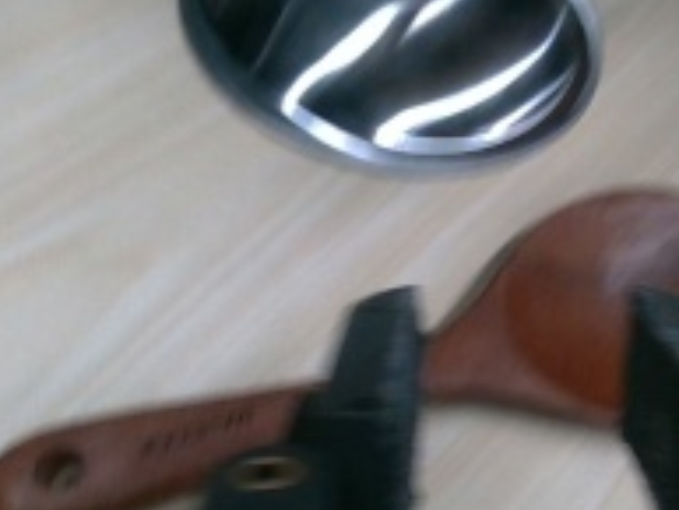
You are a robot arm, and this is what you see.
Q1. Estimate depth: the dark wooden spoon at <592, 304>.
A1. 20.6 centimetres

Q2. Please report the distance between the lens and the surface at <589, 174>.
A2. 24.6 centimetres

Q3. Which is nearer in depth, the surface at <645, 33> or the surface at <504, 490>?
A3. the surface at <504, 490>

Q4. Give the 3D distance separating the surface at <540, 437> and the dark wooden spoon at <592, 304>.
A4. 4.1 centimetres

